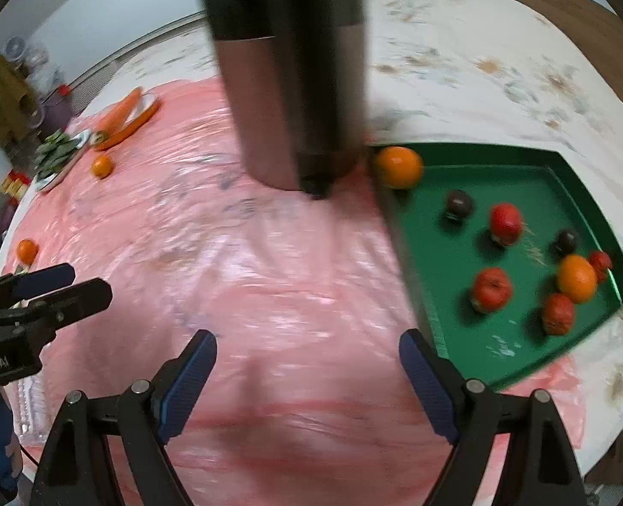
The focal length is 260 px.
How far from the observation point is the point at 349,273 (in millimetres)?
188

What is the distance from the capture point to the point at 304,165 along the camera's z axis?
225 millimetres

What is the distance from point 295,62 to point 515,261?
0.735ft

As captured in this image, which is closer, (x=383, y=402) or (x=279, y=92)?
(x=383, y=402)

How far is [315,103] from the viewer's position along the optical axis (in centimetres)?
12.0

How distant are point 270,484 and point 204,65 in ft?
2.387

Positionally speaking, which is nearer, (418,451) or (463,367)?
(418,451)

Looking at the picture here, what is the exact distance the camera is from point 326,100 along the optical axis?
0.393 ft

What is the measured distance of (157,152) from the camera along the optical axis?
301mm

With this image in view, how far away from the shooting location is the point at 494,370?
0.455 ft

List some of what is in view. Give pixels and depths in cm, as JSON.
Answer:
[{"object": "green tray", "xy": [444, 273], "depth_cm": 18.4}]

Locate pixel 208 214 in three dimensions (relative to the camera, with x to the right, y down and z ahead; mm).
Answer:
(-96, -37, 232)

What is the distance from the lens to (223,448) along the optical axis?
0.124 m

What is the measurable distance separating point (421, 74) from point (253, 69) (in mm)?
358

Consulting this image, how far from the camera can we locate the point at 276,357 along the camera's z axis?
15.5 cm

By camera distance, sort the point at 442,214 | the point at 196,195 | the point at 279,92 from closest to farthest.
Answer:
the point at 279,92
the point at 442,214
the point at 196,195

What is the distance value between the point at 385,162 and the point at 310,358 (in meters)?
0.165

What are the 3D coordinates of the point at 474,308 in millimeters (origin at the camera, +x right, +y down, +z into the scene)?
(121, 41, 165)
